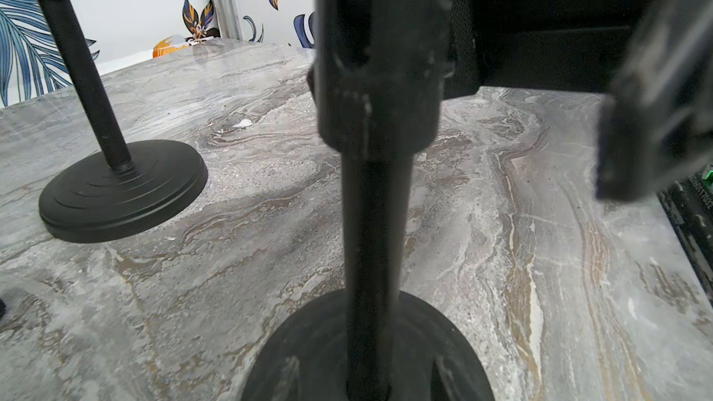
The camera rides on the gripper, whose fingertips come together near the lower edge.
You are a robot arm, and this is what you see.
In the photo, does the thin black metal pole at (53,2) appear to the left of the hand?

Yes.

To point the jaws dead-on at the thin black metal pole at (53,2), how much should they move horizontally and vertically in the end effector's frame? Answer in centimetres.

19.1 centimetres to the left; 9.8 centimetres up.

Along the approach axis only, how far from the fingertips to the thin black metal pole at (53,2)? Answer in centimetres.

Around 16.1 centimetres.

